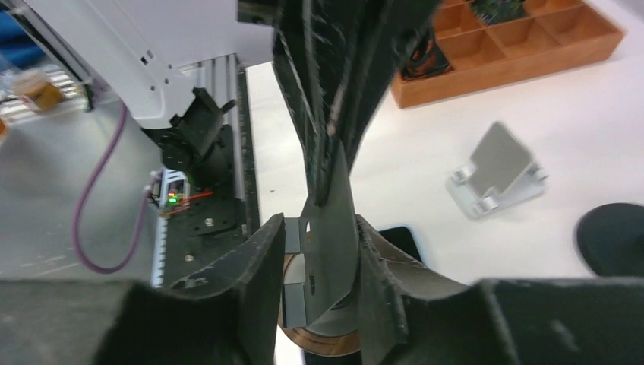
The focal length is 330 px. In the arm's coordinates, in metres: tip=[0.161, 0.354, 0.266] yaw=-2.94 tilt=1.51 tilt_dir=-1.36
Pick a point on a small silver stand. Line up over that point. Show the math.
Small silver stand: pixel (498, 170)
Going straight down, the gripper lands at: (319, 228)
Offset right in the picture: about 0.181 m
Offset up in the picture: about 0.154 m
Picture right, in the arm's axes = (cos(yaw), sin(yaw)) = (cos(-2.94), sin(-2.94)) = (-0.980, -0.200)
Picture up, in the arm's axes = (-sin(yaw), cos(yaw)) = (0.200, -0.980)
Move = offset right * picture right + offset up * picture up = 0.181 * (-0.980, -0.200) + 0.154 * (0.200, -0.980) = (-0.147, -0.187) m
Goal = tip + move = (0.161, 0.354) + (-0.147, -0.187) = (0.014, 0.167) m
Length of the move = sqrt((-0.147)^2 + (-0.187)^2) = 0.238 m
Already lined up (within 0.02 m)? 0.238 >= 0.02, so no
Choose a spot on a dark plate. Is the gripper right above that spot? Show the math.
Dark plate: pixel (334, 236)
Going straight down, the gripper lands at: (319, 228)
Offset right in the picture: about 0.008 m
Offset up in the picture: about -0.009 m
Picture right, in the arm's axes = (cos(yaw), sin(yaw)) = (cos(-2.94), sin(-2.94)) = (-0.980, -0.200)
Picture up, in the arm's axes = (-sin(yaw), cos(yaw)) = (0.200, -0.980)
Move = offset right * picture right + offset up * picture up = 0.008 * (-0.980, -0.200) + (-0.009) * (0.200, -0.980) = (-0.010, 0.007) m
Goal = tip + move = (0.161, 0.354) + (-0.010, 0.007) = (0.151, 0.361) m
Length of the move = sqrt((-0.010)^2 + 0.007^2) = 0.012 m
Lined up (within 0.02 m)? 0.012 < 0.02, so yes
